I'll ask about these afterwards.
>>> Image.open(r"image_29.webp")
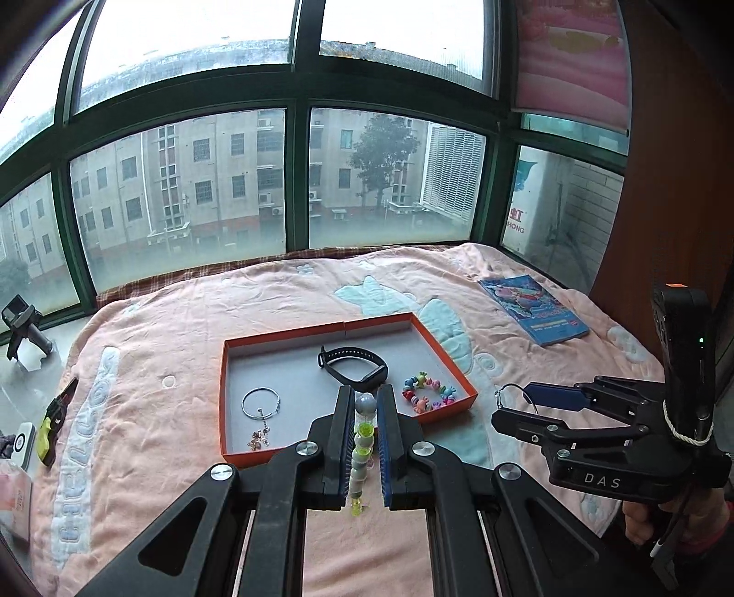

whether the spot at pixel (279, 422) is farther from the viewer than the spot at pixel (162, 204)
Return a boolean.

False

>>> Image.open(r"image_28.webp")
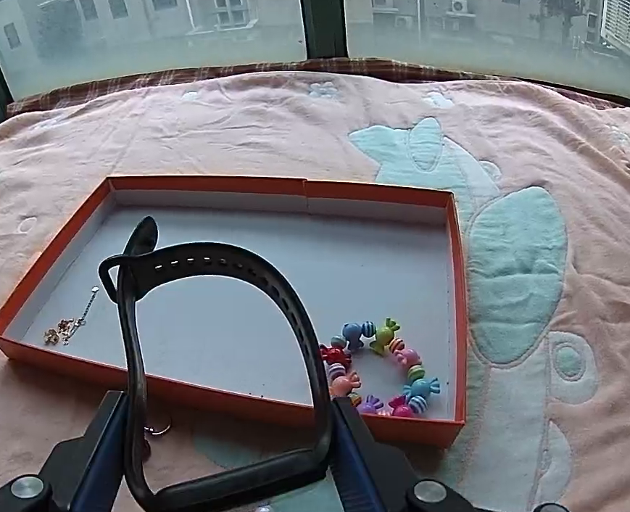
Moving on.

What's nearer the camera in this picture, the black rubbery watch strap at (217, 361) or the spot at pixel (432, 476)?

The spot at pixel (432, 476).

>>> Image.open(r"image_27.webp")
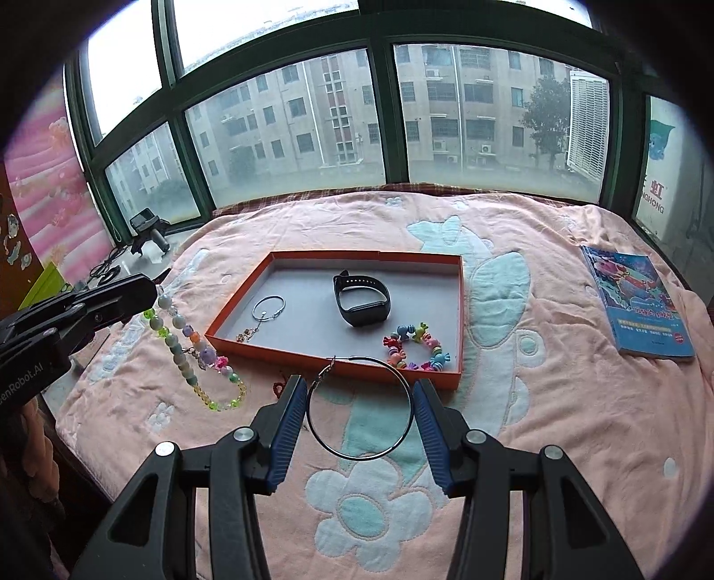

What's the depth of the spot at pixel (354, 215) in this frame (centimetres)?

55.1 cm.

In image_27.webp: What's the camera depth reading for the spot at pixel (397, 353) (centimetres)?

27.2 cm.

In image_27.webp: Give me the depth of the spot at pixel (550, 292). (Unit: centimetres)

30.8 cm.

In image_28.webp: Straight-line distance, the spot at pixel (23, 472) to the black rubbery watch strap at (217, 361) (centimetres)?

13.8 cm.

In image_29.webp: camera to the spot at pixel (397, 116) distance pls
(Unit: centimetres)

58.4 cm.

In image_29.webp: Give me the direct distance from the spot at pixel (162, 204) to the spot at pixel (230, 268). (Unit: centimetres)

24.0 cm.

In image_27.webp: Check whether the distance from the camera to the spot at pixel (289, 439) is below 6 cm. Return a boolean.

False

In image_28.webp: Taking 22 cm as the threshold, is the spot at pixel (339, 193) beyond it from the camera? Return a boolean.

True

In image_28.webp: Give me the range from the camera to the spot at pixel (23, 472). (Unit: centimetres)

19.4 cm.

